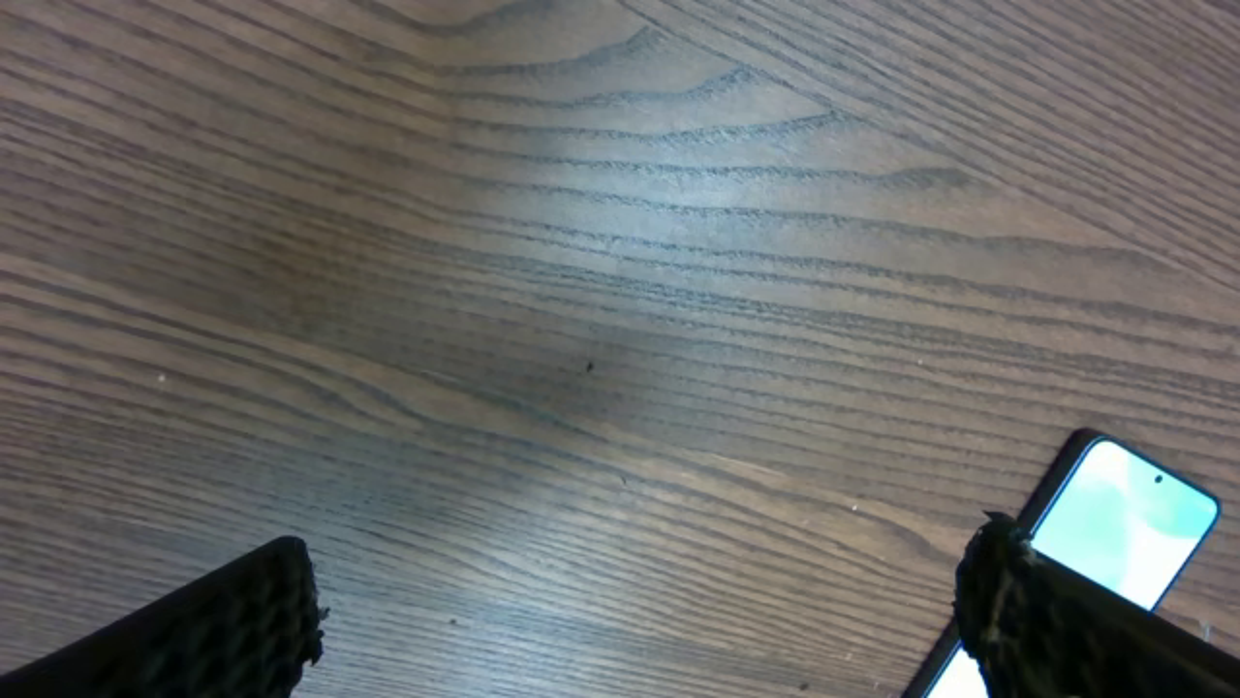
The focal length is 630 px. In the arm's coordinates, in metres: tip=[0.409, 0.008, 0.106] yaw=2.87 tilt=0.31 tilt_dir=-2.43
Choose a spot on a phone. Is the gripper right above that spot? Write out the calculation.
Phone: pixel (1116, 516)
Where the gripper would land: (559, 385)
Offset right in the image ≈ 0.216 m
Offset up in the image ≈ -0.057 m
Image right, in the arm's axes = (cos(yaw), sin(yaw)) = (cos(2.87), sin(2.87)) = (-0.963, 0.268)
Image up, in the arm's axes = (-sin(yaw), cos(yaw)) = (-0.268, -0.963)
Move = offset right * image right + offset up * image up = 0.216 * (-0.963, 0.268) + (-0.057) * (-0.268, -0.963) = (-0.193, 0.113) m
Goal = tip + move = (0.409, 0.008) + (-0.193, 0.113) = (0.216, 0.121) m
Length of the move = sqrt((-0.193)^2 + 0.113^2) = 0.224 m
Lined up (within 0.02 m)? 0.224 >= 0.02, so no
